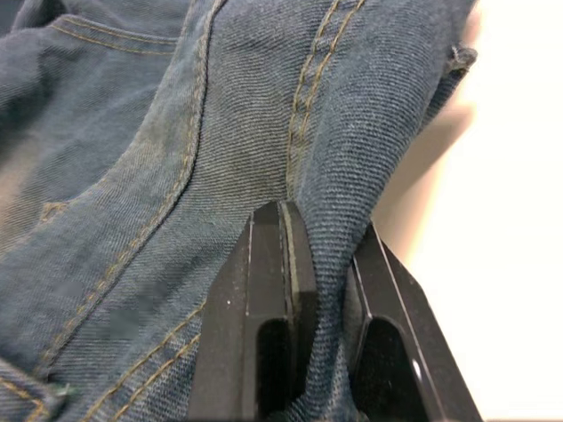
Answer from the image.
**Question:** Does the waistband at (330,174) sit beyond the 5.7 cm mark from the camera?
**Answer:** Yep

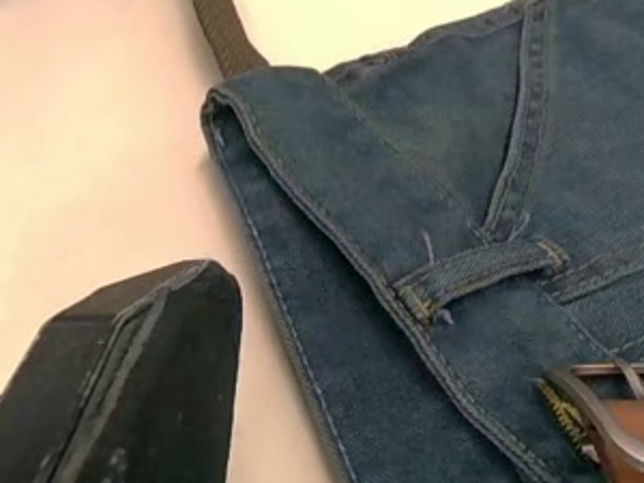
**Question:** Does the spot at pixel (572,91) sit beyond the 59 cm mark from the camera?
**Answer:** Nope

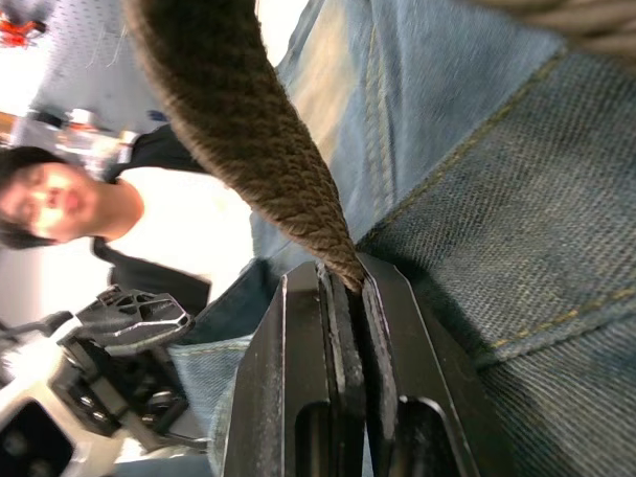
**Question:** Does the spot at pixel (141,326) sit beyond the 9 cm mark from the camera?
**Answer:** Yep

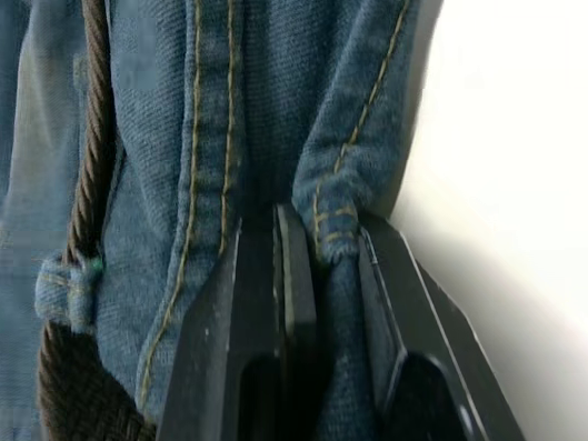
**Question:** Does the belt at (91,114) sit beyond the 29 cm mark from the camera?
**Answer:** Nope

